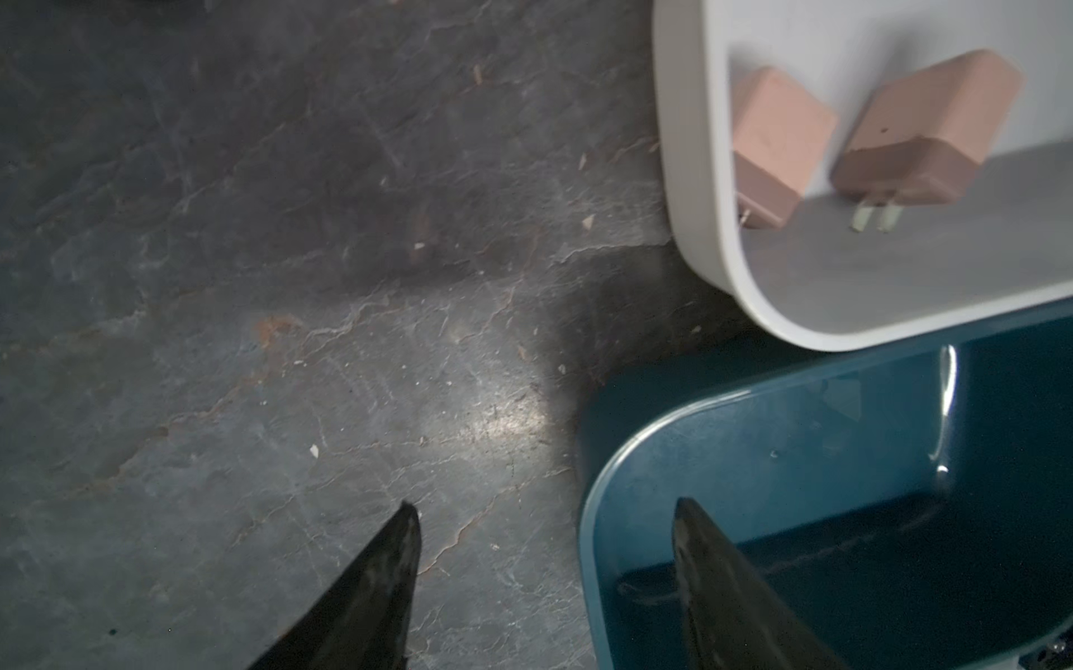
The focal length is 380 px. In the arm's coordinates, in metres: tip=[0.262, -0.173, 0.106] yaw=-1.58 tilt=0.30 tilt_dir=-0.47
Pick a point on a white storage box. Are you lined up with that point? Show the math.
White storage box: at (840, 54)
Where the gripper would land: (514, 395)
Gap right in the image ≈ 0.145 m
Gap up in the image ≈ 0.144 m
Image right, in the arm's axes = (cos(yaw), sin(yaw)) = (cos(-1.58), sin(-1.58)) = (-0.009, -1.000)
Image up, in the arm's axes = (-sin(yaw), cos(yaw)) = (1.000, -0.009)
Move = gap right * image right + gap up * image up = 0.145 * (-0.009, -1.000) + 0.144 * (1.000, -0.009) = (0.143, -0.146) m
Target = tip + move = (0.262, -0.173) + (0.143, -0.146) = (0.405, -0.319) m
Distance to move = sqrt(0.143^2 + (-0.146)^2) = 0.204 m
Lined up (within 0.02 m)? 0.204 >= 0.02, so no
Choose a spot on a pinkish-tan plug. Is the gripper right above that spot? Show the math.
Pinkish-tan plug: at (784, 124)
Where the gripper would land: (514, 395)
Gap right in the image ≈ 0.105 m
Gap up in the image ≈ 0.111 m
Image right, in the arm's axes = (cos(yaw), sin(yaw)) = (cos(-1.58), sin(-1.58)) = (-0.009, -1.000)
Image up, in the arm's axes = (-sin(yaw), cos(yaw)) = (1.000, -0.009)
Move = gap right * image right + gap up * image up = 0.105 * (-0.009, -1.000) + 0.111 * (1.000, -0.009) = (0.110, -0.106) m
Target = tip + move = (0.262, -0.173) + (0.110, -0.106) = (0.372, -0.279) m
Distance to move = sqrt(0.110^2 + (-0.106)^2) = 0.153 m
Lined up (within 0.02 m)? 0.153 >= 0.02, so no
